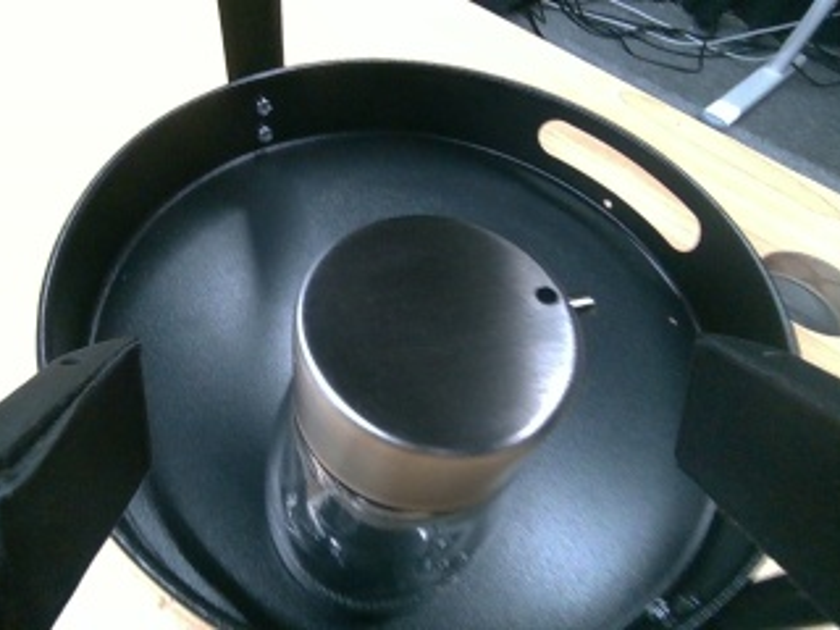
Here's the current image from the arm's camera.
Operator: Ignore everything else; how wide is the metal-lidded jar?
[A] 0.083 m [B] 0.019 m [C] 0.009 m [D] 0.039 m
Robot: [D]
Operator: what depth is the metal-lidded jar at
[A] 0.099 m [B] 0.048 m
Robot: [A]
